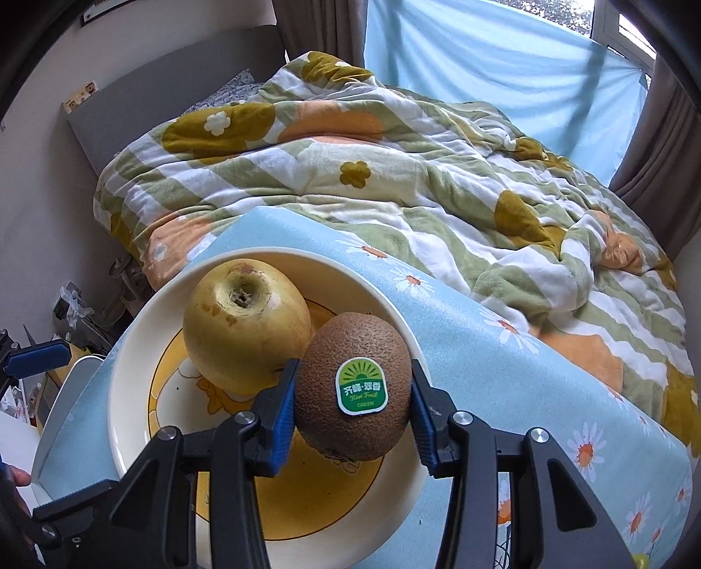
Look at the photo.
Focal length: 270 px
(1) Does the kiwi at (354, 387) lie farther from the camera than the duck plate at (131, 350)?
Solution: no
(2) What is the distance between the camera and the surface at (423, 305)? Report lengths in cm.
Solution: Approximately 18.5 centimeters.
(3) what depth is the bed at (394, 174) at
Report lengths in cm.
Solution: Roughly 50.1 centimeters.
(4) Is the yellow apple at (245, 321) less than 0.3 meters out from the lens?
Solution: yes
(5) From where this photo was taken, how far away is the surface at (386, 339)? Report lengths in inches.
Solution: That's 4.1 inches.
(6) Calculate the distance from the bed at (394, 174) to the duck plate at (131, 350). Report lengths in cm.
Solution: That's roughly 52.3 centimeters.
